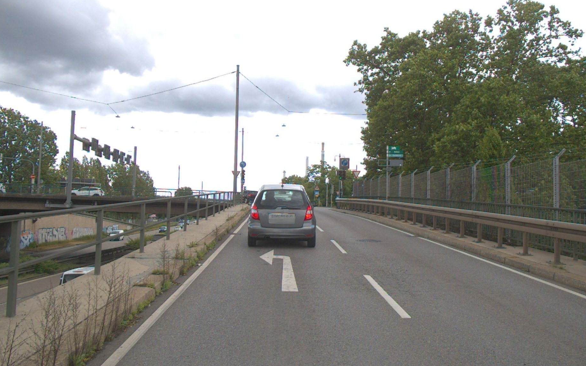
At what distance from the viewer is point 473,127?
85.2 ft

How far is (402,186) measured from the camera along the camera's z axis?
1048 inches

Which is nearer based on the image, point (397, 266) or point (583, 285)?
point (583, 285)

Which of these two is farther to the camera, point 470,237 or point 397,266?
point 470,237

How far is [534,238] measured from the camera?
12491 mm

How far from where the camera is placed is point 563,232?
9.76 m

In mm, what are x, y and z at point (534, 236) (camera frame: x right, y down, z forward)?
(5881, 1251, 12489)

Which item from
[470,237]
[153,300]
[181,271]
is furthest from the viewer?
[470,237]

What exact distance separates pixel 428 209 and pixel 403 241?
13.4 feet

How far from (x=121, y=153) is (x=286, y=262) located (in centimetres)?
5887

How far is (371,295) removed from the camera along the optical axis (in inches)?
291

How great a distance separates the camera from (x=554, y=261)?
9995 mm

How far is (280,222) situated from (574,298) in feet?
22.0

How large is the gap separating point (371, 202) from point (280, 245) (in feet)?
55.8

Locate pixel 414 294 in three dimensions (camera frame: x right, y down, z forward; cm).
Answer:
(179, 156, 759)

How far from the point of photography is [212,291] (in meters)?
7.55

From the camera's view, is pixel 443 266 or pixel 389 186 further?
pixel 389 186

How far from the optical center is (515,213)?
44.4ft

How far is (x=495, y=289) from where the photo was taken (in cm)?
801

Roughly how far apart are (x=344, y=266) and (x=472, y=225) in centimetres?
796

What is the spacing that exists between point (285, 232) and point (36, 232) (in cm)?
7673

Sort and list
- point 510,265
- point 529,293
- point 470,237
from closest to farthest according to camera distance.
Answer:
point 529,293 → point 510,265 → point 470,237

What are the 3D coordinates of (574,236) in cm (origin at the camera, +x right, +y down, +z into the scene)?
(516, 94, 942)
